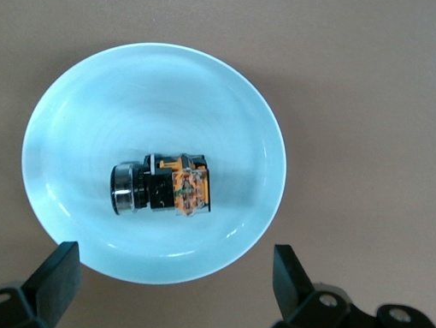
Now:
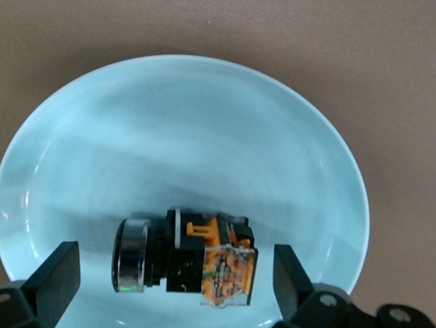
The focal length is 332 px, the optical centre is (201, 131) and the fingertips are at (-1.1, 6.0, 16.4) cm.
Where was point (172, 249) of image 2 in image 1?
[149, 175]
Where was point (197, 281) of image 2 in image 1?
[170, 197]
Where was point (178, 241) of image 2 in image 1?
[153, 170]
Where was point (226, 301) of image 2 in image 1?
[193, 211]
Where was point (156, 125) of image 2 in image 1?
[129, 96]
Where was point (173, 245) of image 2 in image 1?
[150, 173]
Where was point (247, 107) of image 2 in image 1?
[190, 75]
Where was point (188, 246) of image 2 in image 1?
[160, 172]
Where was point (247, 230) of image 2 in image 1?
[202, 160]
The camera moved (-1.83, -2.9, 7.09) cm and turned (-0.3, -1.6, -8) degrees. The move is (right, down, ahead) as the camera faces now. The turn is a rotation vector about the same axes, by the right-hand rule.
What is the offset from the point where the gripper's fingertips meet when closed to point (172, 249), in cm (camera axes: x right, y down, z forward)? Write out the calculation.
Match in image 1: (149, 175)
Lens distortion: small
Without the rotation = (149, 175) rotated by (0.3, 1.6, 8) degrees = (153, 166)
Shift in y = 166 - 249 = -83 px
Pixels from centre = 166 - 131 = 35 px
Depth = (focal length × move down - pixels from centre × move ahead) / shift = (332 × (-2.9) - 35 × 7.09) / (-83) = (-962.8 - 248.15) / (-83) = -1210.95 / (-83) = 14.6 cm
Right of the camera = (x - centre x) × depth / focal length = (172 - 201) × 14.6 / 332 = -1.3 cm
Down from the camera = (y - centre y) × depth / focal length = (249 - 131) × 14.6 / 332 = 5.2 cm
From the fingertips = (right, down, depth) - fingertips = (-1.3, 5.2, 14.6) - (-1.1, 6.0, 16.4) = (-0.2, -0.8, -1.8) cm
Between the fingers? yes
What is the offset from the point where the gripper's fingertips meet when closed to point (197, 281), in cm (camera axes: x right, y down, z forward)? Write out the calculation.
Match in image 1: (170, 197)
Lens distortion: small
Without the rotation = (170, 197) rotated by (0.3, 1.6, 8) degrees = (171, 191)
Shift in y = 191 - 281 = -90 px
Pixels from centre = 191 - 131 = 60 px
Depth = (focal length × move down - pixels from centre × move ahead) / shift = (332 × (-2.9) - 60 × 7.09) / (-90) = (-962.8 - 425.4) / (-90) = -1388.2 / (-90) = 15.4 cm
Right of the camera = (x - centre x) × depth / focal length = (197 - 201) × 15.4 / 332 = -0.2 cm
Down from the camera = (y - centre y) × depth / focal length = (281 - 131) × 15.4 / 332 = 7.0 cm
From the fingertips = (right, down, depth) - fingertips = (-0.2, 7.0, 15.4) - (-1.1, 6.0, 16.4) = (0.9, 1.0, -1.0) cm
Between the fingers? yes
